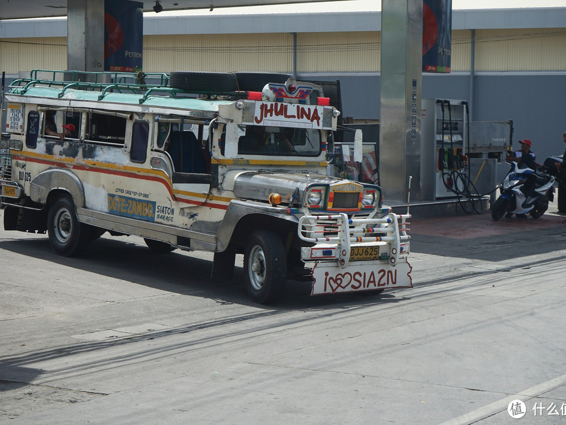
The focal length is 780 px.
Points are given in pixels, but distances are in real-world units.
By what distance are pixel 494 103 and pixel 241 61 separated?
40.1ft

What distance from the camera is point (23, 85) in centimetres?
1383

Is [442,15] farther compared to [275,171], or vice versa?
[442,15]

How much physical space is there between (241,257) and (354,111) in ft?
75.9

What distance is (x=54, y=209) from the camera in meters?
12.6

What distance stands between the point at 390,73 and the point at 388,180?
256cm

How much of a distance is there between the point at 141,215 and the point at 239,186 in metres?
2.01

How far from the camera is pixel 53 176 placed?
12.5 metres

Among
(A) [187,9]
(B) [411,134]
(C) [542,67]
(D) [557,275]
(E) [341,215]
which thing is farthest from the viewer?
(C) [542,67]

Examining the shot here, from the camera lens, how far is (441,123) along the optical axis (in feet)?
64.7

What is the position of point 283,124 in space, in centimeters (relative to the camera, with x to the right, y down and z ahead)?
(1, -117, 1048)

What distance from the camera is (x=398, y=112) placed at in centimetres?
1846

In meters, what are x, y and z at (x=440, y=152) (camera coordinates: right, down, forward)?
(3.98, -1.51, 19.67)

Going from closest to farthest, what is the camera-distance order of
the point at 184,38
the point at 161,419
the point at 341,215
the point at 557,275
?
1. the point at 161,419
2. the point at 341,215
3. the point at 557,275
4. the point at 184,38

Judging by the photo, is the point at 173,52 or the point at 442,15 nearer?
the point at 442,15

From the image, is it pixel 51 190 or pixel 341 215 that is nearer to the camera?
pixel 341 215

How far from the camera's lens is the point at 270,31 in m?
35.6

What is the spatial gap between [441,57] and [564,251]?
786 cm

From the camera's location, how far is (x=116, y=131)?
38.0 ft

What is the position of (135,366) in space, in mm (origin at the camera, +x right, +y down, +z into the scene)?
(-1293, 1350, 6882)

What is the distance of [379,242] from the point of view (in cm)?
964

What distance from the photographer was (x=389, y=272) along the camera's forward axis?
9.83 meters

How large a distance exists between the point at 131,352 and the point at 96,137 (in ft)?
17.8
